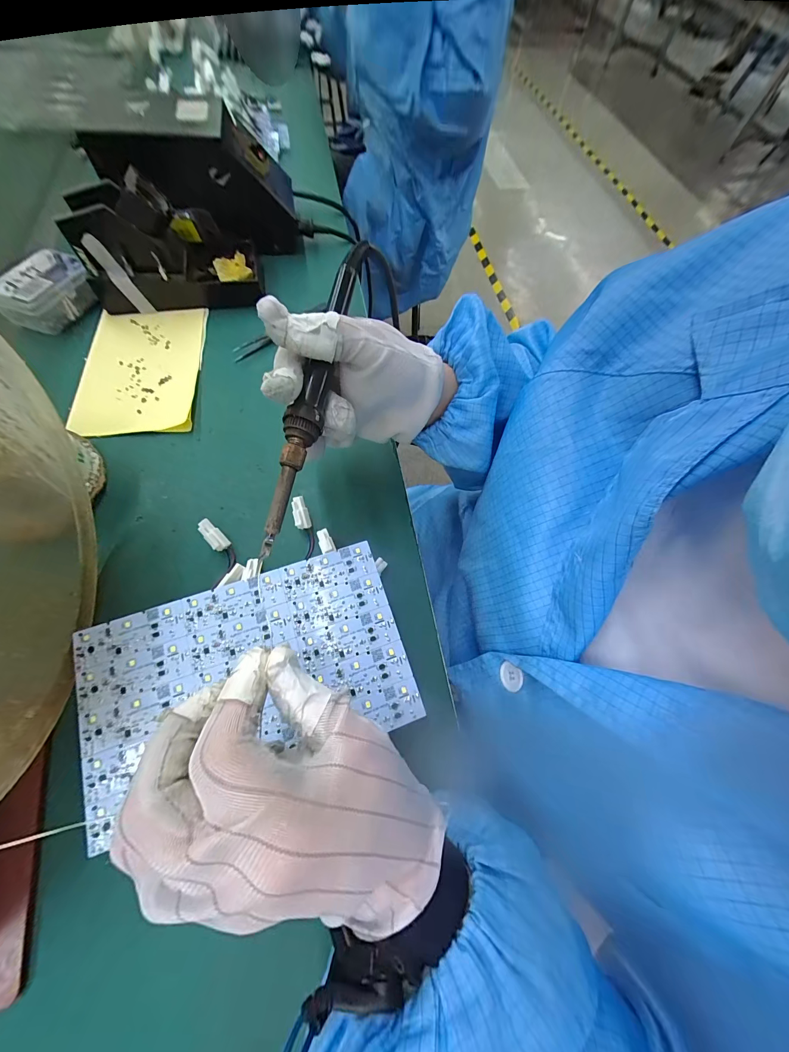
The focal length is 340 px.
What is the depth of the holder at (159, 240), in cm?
34.7
